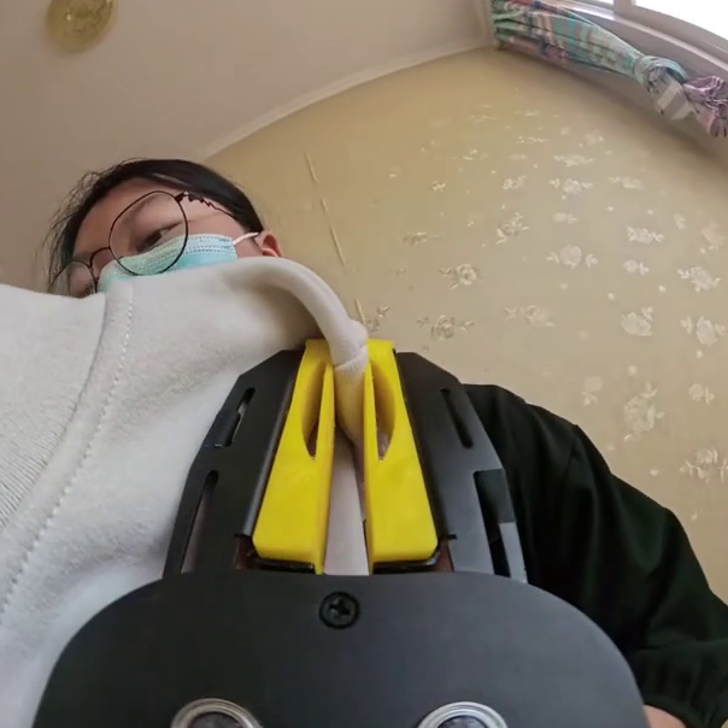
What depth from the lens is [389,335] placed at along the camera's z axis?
652 millimetres

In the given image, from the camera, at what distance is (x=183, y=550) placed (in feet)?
0.197

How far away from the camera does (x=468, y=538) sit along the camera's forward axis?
0.064 m

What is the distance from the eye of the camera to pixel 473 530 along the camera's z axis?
6.5 cm

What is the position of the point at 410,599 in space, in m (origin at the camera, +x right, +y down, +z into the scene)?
(0.008, 0.040, 0.049)

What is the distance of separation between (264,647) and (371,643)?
1.7 cm

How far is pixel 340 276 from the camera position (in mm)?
754

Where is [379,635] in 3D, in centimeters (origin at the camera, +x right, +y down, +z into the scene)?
(0.3, 4.4, 4.5)

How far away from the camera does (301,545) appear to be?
0.063m

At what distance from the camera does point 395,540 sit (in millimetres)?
65

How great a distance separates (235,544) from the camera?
0.201 ft

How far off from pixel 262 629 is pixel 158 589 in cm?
2.1

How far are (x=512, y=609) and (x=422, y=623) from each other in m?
0.016

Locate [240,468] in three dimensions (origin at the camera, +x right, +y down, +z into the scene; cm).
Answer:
(-2.9, 2.5, 7.5)

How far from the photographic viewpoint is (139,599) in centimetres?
4.5
